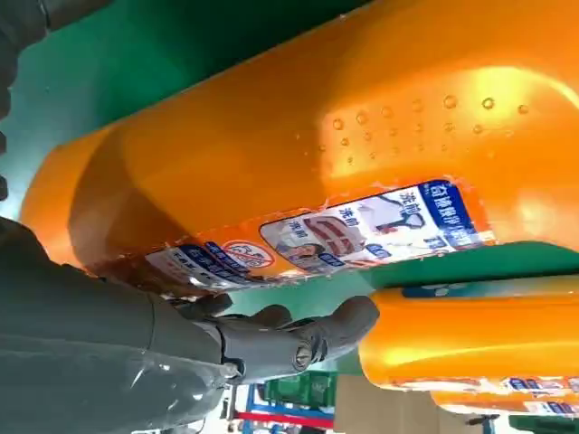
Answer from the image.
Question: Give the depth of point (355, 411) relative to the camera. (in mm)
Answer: 697

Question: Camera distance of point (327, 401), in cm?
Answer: 195.1

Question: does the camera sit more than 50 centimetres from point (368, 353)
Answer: Nope

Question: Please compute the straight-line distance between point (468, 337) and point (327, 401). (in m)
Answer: 1.922

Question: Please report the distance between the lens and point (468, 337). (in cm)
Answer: 23.2

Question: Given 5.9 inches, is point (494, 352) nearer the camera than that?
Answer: Nope

